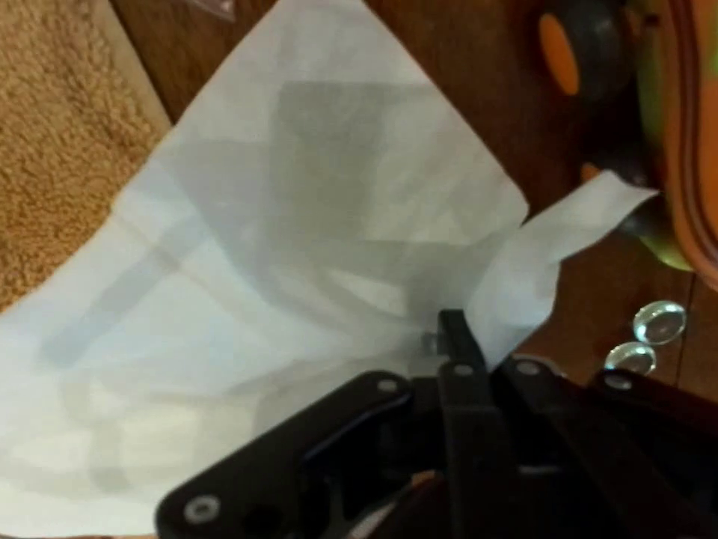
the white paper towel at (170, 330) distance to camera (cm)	16
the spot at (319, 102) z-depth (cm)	14
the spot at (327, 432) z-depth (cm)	10
